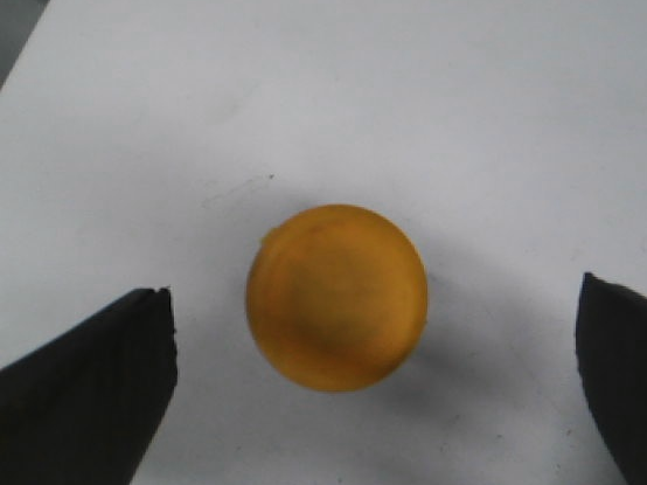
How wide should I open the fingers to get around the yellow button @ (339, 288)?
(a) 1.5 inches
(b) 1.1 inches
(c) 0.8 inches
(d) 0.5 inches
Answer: a
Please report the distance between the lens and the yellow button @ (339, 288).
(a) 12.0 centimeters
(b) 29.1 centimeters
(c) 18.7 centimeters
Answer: a
